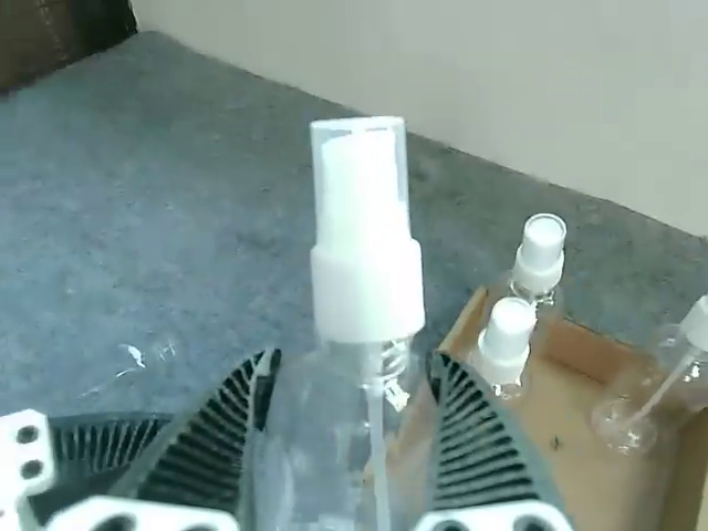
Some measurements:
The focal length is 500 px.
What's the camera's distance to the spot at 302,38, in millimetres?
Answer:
~505 millimetres
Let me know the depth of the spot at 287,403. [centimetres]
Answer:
~10.7 centimetres
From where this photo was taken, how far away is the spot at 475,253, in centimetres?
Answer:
~40.0 centimetres
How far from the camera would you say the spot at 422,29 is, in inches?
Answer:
~16.8 inches
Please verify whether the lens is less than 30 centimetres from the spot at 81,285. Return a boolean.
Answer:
false
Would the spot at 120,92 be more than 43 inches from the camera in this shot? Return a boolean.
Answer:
false
